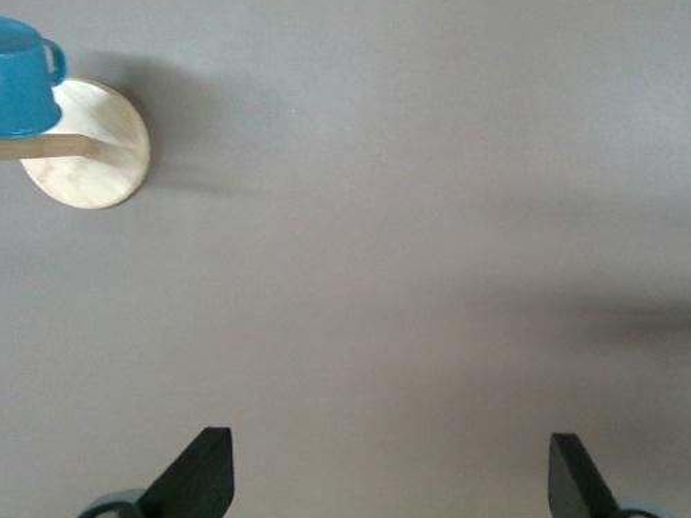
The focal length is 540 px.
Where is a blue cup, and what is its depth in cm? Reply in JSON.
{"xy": [18, 78], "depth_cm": 39.8}
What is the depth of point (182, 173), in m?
0.561
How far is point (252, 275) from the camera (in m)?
0.586
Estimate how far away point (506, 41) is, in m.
0.539
